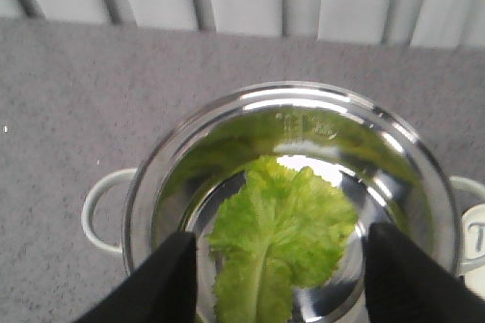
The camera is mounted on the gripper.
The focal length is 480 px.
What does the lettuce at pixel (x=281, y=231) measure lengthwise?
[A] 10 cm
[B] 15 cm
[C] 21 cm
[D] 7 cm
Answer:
[B]
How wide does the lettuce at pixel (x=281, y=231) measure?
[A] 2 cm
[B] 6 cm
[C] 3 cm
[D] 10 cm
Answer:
[D]
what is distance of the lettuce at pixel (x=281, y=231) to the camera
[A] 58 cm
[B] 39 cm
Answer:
[B]
